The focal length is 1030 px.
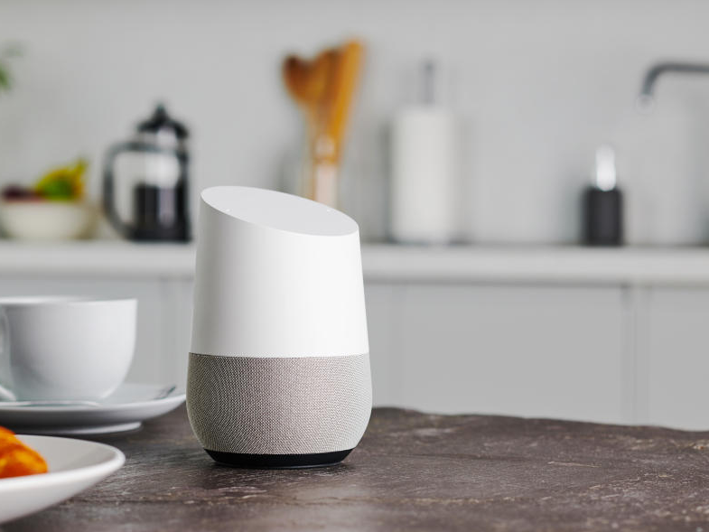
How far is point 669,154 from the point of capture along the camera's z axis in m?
2.57

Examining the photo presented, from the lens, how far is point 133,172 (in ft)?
8.28

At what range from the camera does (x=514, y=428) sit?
85 cm

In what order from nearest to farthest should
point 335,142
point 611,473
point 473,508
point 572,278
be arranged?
point 473,508
point 611,473
point 572,278
point 335,142

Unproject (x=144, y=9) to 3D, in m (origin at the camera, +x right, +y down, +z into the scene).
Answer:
(-0.55, -0.67, 2.71)

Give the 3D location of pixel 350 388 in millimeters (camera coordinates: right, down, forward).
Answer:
(-2, 78, 656)

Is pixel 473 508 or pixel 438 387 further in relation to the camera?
pixel 438 387

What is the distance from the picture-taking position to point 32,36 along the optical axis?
2738 millimetres

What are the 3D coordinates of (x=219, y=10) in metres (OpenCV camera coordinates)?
(-0.35, -0.67, 2.69)

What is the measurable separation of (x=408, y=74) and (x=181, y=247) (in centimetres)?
81

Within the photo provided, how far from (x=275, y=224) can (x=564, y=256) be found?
4.89ft

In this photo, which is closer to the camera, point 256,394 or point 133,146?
point 256,394

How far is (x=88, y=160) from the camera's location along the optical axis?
271cm

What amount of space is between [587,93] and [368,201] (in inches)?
24.1

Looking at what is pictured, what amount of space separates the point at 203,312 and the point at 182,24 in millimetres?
2182

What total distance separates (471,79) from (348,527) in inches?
87.9

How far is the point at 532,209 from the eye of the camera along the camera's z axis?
8.56ft

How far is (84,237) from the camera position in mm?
2618

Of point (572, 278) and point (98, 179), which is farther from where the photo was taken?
point (98, 179)

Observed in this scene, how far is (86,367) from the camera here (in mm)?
822

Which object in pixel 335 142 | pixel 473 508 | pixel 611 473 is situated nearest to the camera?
pixel 473 508

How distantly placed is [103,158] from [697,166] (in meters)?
1.52

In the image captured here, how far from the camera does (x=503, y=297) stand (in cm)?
209
